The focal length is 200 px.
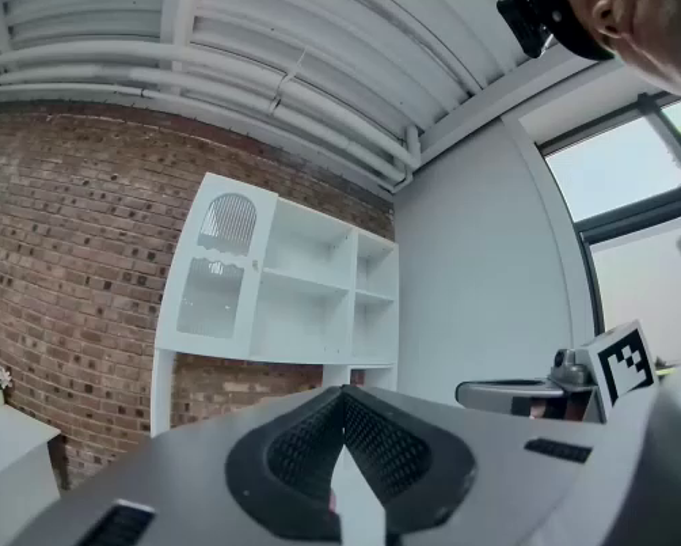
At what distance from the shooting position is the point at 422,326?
124.9 centimetres

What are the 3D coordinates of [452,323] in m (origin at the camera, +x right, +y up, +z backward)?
(0.648, -0.291, -1.085)

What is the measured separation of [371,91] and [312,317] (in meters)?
1.54

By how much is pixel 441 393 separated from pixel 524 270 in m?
0.80

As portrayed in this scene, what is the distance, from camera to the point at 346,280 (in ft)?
3.10

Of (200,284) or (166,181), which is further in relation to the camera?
(166,181)

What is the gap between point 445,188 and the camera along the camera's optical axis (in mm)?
1313

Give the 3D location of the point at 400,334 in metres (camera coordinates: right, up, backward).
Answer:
(0.427, -0.434, -1.379)

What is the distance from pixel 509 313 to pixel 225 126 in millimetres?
1965

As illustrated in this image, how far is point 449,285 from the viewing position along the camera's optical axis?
45.63 inches

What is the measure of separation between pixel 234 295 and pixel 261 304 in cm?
26.6

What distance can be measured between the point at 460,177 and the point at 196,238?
1.54 meters

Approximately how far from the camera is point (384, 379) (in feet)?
3.17

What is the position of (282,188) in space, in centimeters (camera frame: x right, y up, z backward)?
(-35.6, 53.1, -120.1)

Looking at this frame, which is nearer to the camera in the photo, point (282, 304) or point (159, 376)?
point (159, 376)

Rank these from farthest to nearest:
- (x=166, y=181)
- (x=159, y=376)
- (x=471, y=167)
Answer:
(x=471, y=167) > (x=166, y=181) > (x=159, y=376)

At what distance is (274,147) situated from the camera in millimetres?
1241

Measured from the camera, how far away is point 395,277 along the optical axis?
1.08 meters

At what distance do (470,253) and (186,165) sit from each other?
1687 mm

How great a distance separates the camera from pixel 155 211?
2.552ft

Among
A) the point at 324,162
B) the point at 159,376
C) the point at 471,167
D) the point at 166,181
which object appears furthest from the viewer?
the point at 324,162

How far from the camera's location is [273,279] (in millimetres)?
810

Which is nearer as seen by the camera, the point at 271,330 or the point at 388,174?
the point at 271,330
